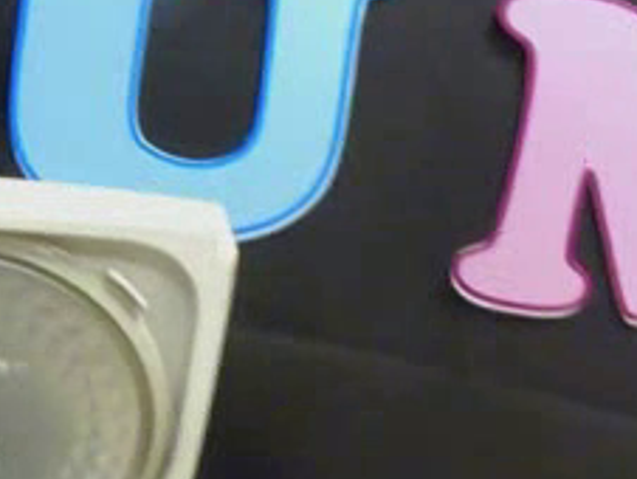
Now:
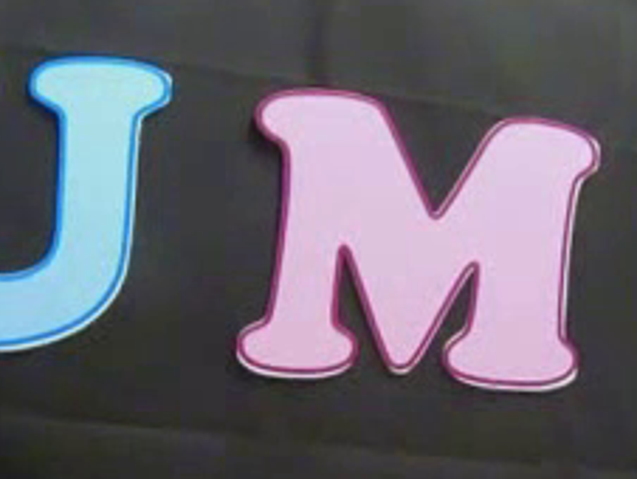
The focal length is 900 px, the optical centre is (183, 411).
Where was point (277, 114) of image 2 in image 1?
[524, 11]
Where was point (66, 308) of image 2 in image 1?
[264, 203]
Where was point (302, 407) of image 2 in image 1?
[520, 347]
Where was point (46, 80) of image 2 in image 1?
out of view
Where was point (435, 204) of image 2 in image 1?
out of view
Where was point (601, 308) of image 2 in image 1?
out of view
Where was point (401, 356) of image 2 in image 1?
out of view
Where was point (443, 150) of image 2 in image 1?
out of view
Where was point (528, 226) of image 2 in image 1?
out of view
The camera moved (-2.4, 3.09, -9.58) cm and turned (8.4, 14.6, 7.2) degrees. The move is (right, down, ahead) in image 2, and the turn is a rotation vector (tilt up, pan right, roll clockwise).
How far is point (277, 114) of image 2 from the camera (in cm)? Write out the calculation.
In image 1: (524, 11)
Lens distortion: too large to triangulate
Depth ≈ 76.7 cm
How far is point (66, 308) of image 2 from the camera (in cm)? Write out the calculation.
In image 1: (264, 203)
Lens distortion: too large to triangulate
Depth ≈ 77.0 cm
